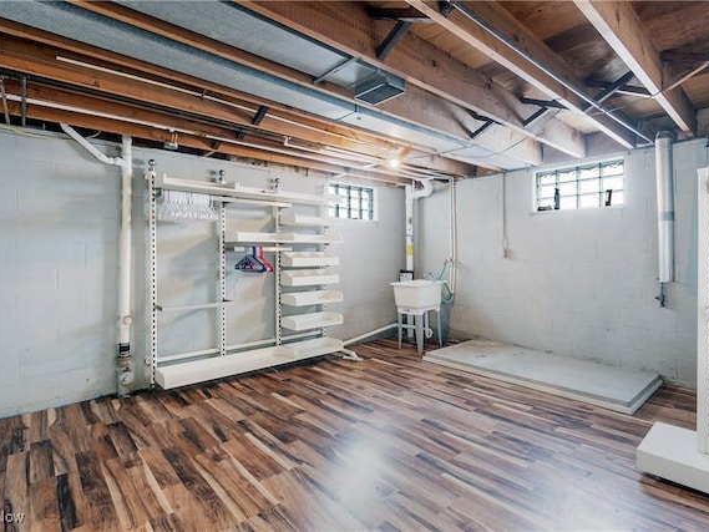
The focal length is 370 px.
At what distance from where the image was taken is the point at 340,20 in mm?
1673

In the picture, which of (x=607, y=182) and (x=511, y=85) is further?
(x=607, y=182)

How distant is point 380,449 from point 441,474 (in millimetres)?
416

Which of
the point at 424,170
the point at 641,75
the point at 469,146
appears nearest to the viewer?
the point at 641,75

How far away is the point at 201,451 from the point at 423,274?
12.8ft

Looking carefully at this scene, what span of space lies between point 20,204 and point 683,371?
18.6ft

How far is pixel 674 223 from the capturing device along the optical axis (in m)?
3.31

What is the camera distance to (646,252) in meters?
3.50

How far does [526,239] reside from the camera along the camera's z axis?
4.33 metres

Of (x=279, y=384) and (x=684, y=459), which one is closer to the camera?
(x=684, y=459)

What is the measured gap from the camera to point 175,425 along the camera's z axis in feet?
8.60

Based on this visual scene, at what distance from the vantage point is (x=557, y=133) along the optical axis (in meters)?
3.34

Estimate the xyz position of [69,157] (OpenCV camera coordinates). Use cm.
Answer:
(-230, -87, 297)

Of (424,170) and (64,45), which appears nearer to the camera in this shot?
(64,45)

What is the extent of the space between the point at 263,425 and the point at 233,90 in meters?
2.25

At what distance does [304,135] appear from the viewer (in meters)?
3.18

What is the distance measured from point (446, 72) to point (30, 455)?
3.41m

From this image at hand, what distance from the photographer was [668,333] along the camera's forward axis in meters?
3.39

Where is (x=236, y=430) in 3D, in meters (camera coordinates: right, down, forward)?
(-0.81, 1.13, 2.54)

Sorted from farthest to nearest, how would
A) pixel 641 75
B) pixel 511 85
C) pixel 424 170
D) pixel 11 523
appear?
pixel 424 170
pixel 511 85
pixel 641 75
pixel 11 523

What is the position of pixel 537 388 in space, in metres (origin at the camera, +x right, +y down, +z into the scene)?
(1.60, 1.07, 3.24)

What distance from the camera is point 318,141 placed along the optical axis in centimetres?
327

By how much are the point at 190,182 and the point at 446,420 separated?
9.24ft
